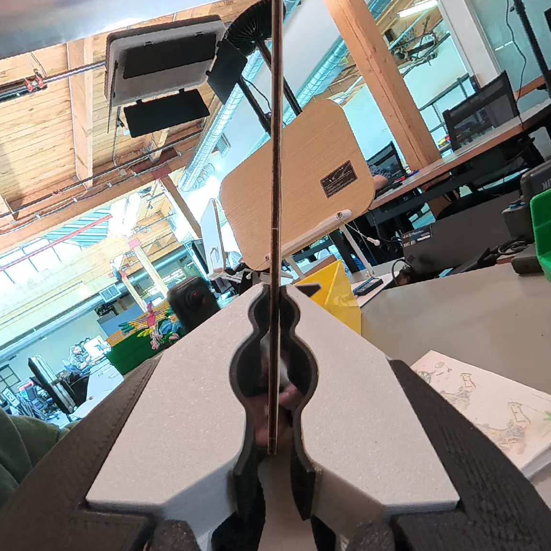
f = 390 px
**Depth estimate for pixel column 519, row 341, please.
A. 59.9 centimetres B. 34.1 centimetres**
B

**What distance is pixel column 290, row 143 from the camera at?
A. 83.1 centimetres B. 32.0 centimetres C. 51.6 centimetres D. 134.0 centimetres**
A

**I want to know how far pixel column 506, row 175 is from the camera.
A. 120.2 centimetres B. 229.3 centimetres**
B

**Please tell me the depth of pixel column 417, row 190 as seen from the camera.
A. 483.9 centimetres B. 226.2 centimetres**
B

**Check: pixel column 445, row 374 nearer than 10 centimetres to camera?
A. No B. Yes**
A

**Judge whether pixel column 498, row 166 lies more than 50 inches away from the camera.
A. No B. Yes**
B

